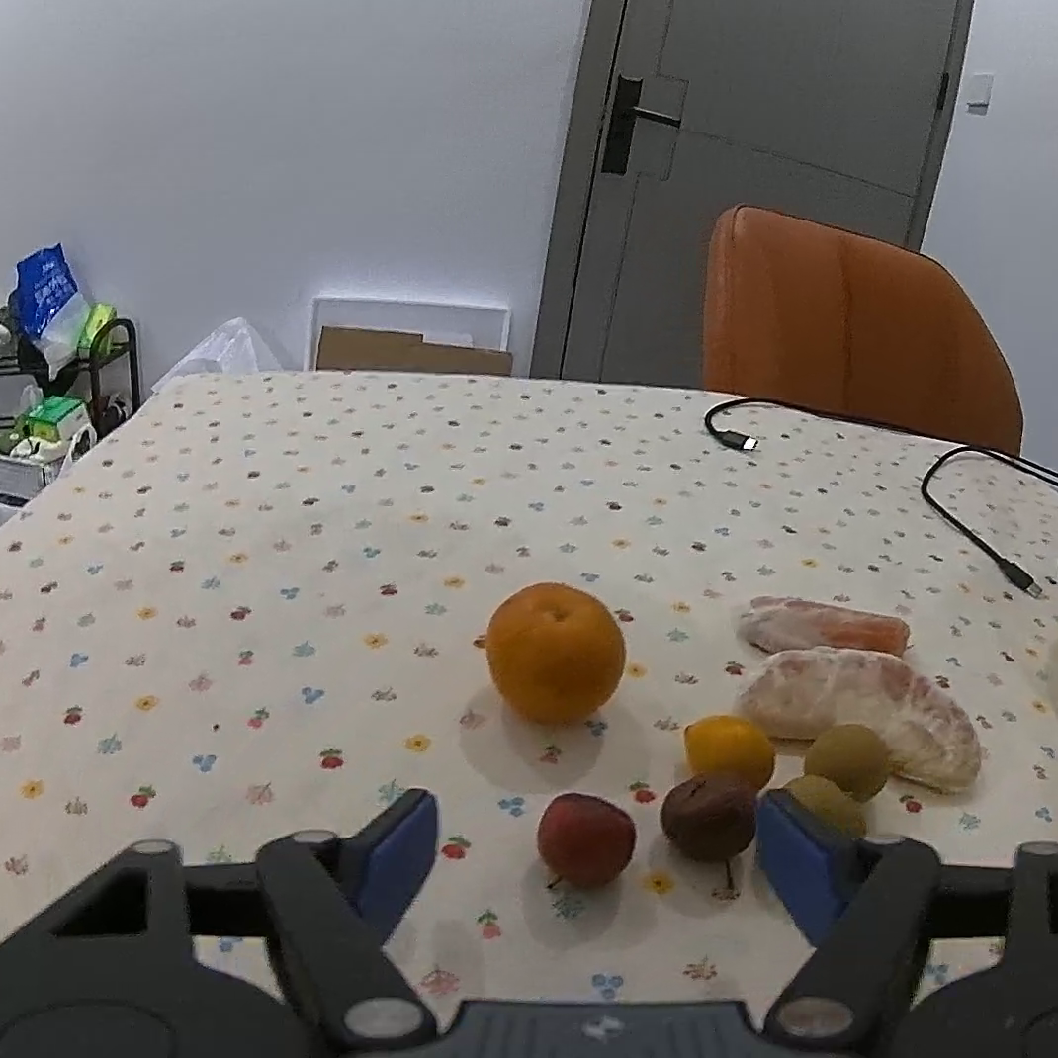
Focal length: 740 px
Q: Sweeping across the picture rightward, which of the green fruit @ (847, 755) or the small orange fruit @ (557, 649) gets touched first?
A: the small orange fruit
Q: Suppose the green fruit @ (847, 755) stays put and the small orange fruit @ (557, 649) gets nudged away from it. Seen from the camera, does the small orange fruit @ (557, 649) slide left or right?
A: left
